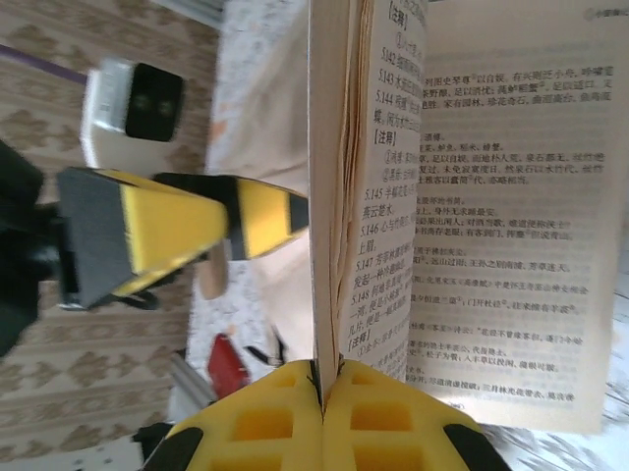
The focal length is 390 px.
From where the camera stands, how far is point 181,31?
0.778 metres

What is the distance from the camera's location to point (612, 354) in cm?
22.3

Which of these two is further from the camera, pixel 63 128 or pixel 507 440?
pixel 63 128

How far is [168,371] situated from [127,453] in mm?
374

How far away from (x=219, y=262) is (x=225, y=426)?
58.6 cm

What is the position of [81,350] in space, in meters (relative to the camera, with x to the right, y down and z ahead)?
(-0.441, 0.216, 0.709)

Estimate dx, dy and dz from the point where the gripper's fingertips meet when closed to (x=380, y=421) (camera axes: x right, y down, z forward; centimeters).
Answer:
(1.1, 0.0, -2.1)

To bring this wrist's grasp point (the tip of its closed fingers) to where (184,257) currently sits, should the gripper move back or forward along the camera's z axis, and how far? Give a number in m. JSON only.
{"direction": "forward", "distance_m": 0.063}

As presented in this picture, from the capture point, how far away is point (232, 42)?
70.0 cm

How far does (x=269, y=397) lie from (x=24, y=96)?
0.782 meters

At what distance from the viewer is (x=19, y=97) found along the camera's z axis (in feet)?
2.059

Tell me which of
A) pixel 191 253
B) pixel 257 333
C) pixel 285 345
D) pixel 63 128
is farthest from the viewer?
pixel 63 128

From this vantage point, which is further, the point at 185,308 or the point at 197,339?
the point at 185,308

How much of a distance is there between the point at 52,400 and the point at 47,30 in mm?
650

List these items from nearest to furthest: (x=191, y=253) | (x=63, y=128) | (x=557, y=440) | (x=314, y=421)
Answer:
(x=314, y=421)
(x=191, y=253)
(x=557, y=440)
(x=63, y=128)

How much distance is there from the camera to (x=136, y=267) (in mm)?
149

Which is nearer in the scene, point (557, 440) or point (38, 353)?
point (557, 440)

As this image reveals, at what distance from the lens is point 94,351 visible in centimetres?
72.3

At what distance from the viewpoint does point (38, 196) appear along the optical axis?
0.227 meters

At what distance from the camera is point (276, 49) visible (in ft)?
1.338

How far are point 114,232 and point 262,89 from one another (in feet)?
1.121

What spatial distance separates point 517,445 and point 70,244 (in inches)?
11.71

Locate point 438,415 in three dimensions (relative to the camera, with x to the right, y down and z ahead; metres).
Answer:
(0.021, 0.031, 0.065)

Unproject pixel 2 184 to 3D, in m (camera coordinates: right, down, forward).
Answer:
(-0.172, -0.028, 0.207)

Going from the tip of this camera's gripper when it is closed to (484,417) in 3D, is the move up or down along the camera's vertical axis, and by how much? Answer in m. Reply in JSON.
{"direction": "down", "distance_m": 0.034}

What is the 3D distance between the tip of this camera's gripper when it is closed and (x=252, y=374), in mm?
494

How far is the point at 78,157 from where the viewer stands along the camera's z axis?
0.684 m
